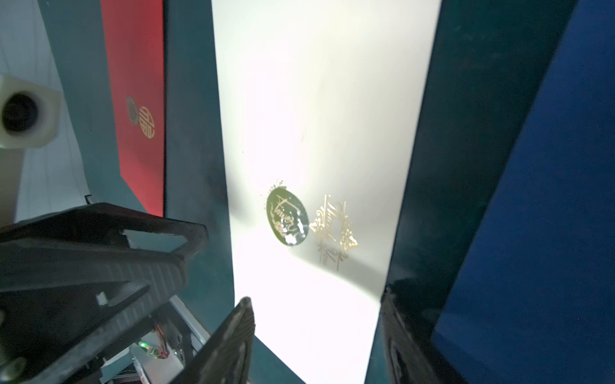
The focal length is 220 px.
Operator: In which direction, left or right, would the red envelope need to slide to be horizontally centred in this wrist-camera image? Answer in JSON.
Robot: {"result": "right"}
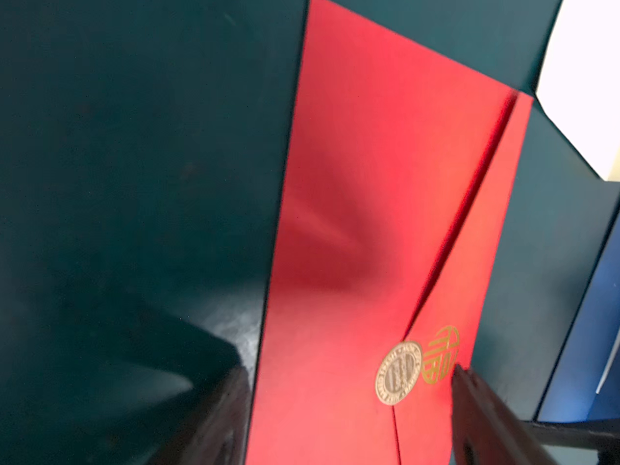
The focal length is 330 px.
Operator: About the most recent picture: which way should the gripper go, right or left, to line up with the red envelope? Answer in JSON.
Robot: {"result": "right"}
